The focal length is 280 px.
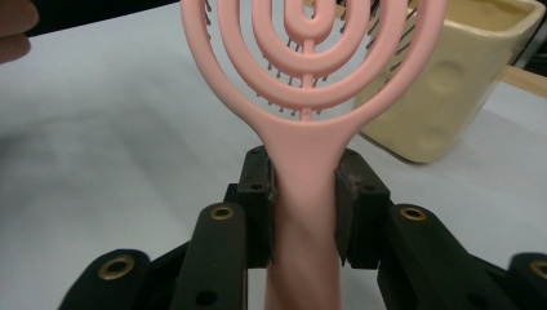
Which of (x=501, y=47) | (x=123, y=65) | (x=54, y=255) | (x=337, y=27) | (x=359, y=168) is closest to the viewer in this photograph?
(x=359, y=168)

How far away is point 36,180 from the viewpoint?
22.0cm

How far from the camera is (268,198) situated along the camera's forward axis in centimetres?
7.5

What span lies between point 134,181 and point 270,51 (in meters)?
0.185

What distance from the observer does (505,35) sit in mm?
149

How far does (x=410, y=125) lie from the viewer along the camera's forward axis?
20.7cm

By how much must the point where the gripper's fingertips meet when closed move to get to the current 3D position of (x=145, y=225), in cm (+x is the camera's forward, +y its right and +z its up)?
(8.2, -9.8, -4.3)

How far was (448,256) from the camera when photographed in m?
0.056

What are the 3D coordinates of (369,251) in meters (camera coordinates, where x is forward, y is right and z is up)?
(0.077, 0.027, -0.027)

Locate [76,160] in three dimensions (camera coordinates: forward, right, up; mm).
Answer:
(235, -165, -5)

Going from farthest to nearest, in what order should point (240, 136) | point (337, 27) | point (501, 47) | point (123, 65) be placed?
1. point (337, 27)
2. point (123, 65)
3. point (240, 136)
4. point (501, 47)

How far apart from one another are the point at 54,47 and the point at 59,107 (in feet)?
0.506

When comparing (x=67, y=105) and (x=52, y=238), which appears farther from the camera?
(x=67, y=105)

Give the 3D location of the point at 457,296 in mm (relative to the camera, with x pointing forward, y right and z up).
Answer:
(46, 31, -24)

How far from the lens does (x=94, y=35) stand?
400 mm

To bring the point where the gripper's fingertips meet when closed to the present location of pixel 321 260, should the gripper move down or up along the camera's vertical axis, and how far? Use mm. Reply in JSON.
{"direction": "down", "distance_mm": 27}

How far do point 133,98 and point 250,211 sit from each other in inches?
10.68

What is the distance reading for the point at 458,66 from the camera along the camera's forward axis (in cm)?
16.5

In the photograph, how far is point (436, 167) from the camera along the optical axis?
0.231 metres

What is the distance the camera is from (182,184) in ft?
0.716

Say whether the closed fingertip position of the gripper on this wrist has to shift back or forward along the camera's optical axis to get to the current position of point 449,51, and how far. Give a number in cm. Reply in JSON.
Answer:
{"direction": "forward", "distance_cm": 5.1}

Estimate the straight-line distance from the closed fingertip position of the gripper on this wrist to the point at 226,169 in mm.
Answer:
126

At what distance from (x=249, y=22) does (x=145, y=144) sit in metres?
0.272

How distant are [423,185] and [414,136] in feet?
0.133

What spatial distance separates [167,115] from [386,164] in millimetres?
208

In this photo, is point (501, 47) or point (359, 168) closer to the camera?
point (359, 168)

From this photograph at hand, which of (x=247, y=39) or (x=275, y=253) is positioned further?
(x=247, y=39)
